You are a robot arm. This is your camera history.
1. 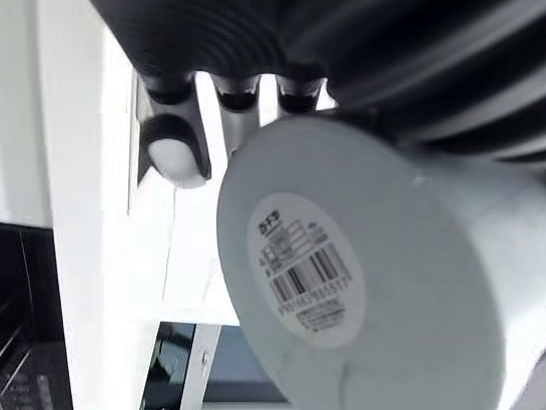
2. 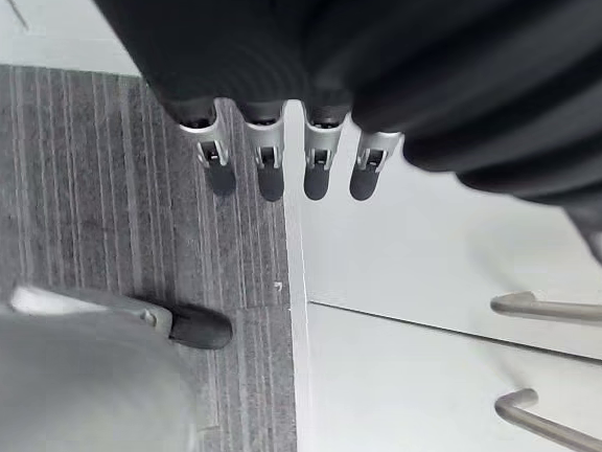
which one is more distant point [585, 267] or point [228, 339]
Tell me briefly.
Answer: Point [228, 339].
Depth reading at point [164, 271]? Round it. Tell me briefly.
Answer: Roughly 0.60 metres.
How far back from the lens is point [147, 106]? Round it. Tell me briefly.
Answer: It's roughly 0.61 metres from the lens.
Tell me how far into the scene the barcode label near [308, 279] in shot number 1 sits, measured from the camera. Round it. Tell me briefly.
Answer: About 0.10 metres from the camera.
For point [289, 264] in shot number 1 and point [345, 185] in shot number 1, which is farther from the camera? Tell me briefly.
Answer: The farther one is point [289, 264] in shot number 1.
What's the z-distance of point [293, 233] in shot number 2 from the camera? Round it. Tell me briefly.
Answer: It's about 0.62 metres away.
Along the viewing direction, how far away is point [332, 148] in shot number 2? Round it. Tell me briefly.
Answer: Estimated at 0.16 metres.
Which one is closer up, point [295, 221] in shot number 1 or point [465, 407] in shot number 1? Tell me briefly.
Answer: Looks like point [465, 407] in shot number 1.
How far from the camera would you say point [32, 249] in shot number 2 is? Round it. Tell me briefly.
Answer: I'd estimate 0.55 metres.
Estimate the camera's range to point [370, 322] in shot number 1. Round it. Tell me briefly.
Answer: 0.08 metres or so.
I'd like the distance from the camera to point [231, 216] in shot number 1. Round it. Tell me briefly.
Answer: 0.12 metres or so.
